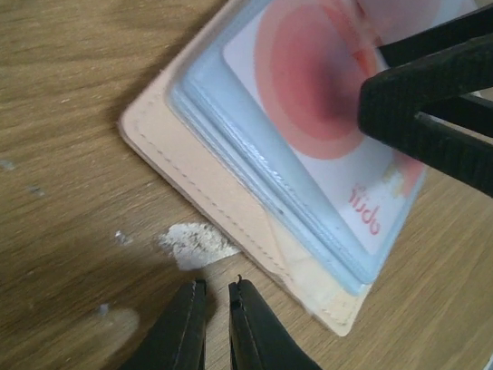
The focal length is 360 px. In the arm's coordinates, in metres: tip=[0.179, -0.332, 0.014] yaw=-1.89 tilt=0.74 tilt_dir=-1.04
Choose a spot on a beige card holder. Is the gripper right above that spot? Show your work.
Beige card holder: pixel (149, 127)
Going straight down, the gripper lands at: (207, 300)
Error right in the picture ≈ -0.018 m
Error up in the picture ≈ 0.046 m
Picture right, in the arm's axes = (cos(yaw), sin(yaw)) = (cos(-1.89), sin(-1.89)) = (-0.314, -0.949)
Picture up, in the arm's axes = (-sin(yaw), cos(yaw)) = (0.949, -0.314)
Move = error right × picture right + error up × picture up = -0.018 × (-0.314, -0.949) + 0.046 × (0.949, -0.314) = (0.049, 0.003) m
Goal = tip + move = (0.179, -0.332) + (0.049, 0.003) = (0.228, -0.329) m
Length of the move = √(0.049² + 0.003²) = 0.049 m
Lined up (within 0.02 m)? 0.049 ≥ 0.02, so no
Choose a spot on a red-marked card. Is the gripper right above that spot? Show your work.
Red-marked card: pixel (304, 55)
Going straight down, the gripper lands at: (207, 300)
Error right in the picture ≈ 0.027 m
Error up in the picture ≈ 0.071 m
Picture right, in the arm's axes = (cos(yaw), sin(yaw)) = (cos(-1.89), sin(-1.89)) = (-0.314, -0.949)
Picture up, in the arm's axes = (-sin(yaw), cos(yaw)) = (0.949, -0.314)
Move = error right × picture right + error up × picture up = 0.027 × (-0.314, -0.949) + 0.071 × (0.949, -0.314) = (0.059, -0.048) m
Goal = tip + move = (0.179, -0.332) + (0.059, -0.048) = (0.238, -0.380) m
Length of the move = √(0.059² + (-0.048)²) = 0.076 m
Lined up (within 0.02 m)? 0.076 ≥ 0.02, so no
